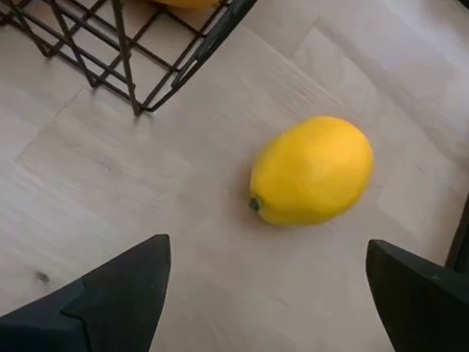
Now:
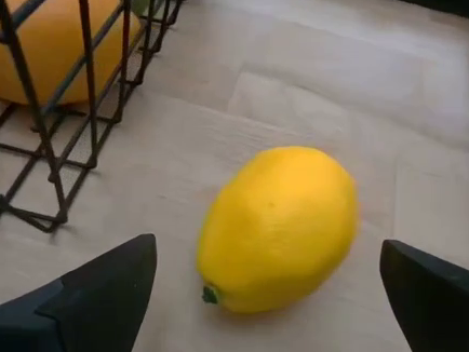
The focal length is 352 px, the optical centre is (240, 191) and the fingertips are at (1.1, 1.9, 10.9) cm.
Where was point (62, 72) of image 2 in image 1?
out of view
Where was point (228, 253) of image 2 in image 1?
[280, 182]
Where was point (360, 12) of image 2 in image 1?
[424, 2]
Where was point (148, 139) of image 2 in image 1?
[224, 60]
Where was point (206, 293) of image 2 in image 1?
[253, 202]
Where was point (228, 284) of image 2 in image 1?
[273, 201]
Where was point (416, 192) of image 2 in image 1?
[403, 178]
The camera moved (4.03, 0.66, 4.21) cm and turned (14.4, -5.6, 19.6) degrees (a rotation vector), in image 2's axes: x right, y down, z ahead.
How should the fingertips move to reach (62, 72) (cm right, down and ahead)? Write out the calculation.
Same point in image 1: out of view, so can't triangulate
Depth: about 14.5 cm
Right of the camera = (x - centre x) * depth / focal length = (62 - 240) * 14.5 / 352 = -7.3 cm
Down from the camera = (y - centre y) * depth / focal length = (72 - 191) * 14.5 / 352 = -4.9 cm
From the fingertips = (right, down, depth) - fingertips = (-7.3, -4.9, 14.5) - (1.1, 1.9, 10.9) = (-8.4, -6.8, 3.6) cm
If I closed now, would that point be between the fingertips? no
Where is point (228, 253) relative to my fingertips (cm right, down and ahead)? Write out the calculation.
Same point in image 1: (280, 182)
Lens distortion: small
Corrected for the turn = (280, 182) rotated by (-14.4, 5.6, -19.6) degrees = (326, 251)
Parallax in x = 326 - 228 = 98 px
Pixels from centre = 326 - 240 = 86 px
Depth = (focal length * move right - pixels from centre * move ahead) / parallax = (352 * 4.03 - 86 * 4.21) / 98 = (1418.56 - 362.06) / 98 = 1056.5 / 98 = 10.8 cm
Right of the camera = (x - centre x) * depth / focal length = (228 - 240) * 10.8 / 352 = -0.4 cm
Down from the camera = (y - centre y) * depth / focal length = (253 - 191) * 10.8 / 352 = 1.9 cm
From the fingertips = (right, down, depth) - fingertips = (-0.4, 1.9, 10.8) - (1.1, 1.9, 10.9) = (-1.5, 0.0, -0.1) cm
If I closed now, would that point be between the fingertips? yes
